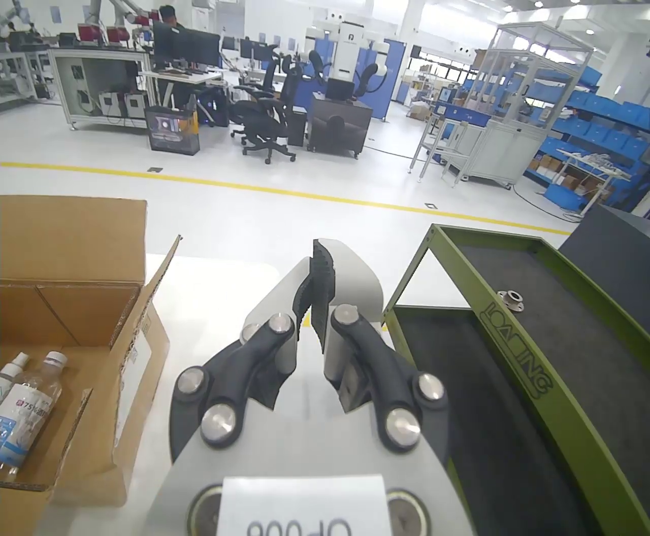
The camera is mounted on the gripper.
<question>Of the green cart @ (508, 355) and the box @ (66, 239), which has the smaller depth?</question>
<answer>The box</answer>
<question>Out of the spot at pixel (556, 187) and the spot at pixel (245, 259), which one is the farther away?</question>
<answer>The spot at pixel (556, 187)</answer>
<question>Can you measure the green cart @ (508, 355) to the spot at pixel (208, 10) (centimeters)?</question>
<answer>Approx. 663 cm</answer>
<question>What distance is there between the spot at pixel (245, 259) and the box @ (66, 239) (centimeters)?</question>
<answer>Approx. 122 cm</answer>
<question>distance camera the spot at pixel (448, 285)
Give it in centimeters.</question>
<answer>Approx. 164 cm</answer>
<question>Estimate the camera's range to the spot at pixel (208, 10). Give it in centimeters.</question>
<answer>Approx. 427 cm</answer>
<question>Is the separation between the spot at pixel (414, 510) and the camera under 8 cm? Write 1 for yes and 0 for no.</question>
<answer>1</answer>
